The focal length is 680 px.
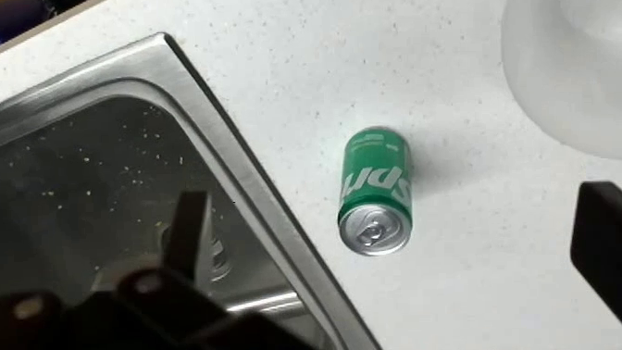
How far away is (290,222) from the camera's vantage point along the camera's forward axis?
653mm

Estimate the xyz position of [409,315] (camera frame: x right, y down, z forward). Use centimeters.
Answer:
(10.2, 14.6, 72.7)

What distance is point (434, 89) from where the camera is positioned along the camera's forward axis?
55.6cm

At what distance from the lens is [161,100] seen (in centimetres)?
59.1

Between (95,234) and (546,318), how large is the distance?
1.617 feet

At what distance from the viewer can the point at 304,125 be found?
0.590 m

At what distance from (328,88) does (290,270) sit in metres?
0.212

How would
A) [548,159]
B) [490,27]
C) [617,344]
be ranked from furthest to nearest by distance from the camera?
[617,344], [548,159], [490,27]

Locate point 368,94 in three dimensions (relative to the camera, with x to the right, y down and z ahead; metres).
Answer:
(0.047, -0.067, 0.565)

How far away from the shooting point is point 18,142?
684 millimetres

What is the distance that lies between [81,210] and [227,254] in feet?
0.593

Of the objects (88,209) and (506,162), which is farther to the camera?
(88,209)

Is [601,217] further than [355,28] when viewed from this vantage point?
No

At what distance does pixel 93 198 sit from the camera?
734 mm

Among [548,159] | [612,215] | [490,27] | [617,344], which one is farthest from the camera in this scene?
[617,344]

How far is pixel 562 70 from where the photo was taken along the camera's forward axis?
49.9cm

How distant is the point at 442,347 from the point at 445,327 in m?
0.034

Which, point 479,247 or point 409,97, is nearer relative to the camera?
point 409,97

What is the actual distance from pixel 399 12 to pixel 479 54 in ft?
0.235

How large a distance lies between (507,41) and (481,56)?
0.055 meters

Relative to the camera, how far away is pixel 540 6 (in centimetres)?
49.2

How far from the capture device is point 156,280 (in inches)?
4.56

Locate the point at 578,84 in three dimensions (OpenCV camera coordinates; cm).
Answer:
(19.1, -6.6, 50.1)
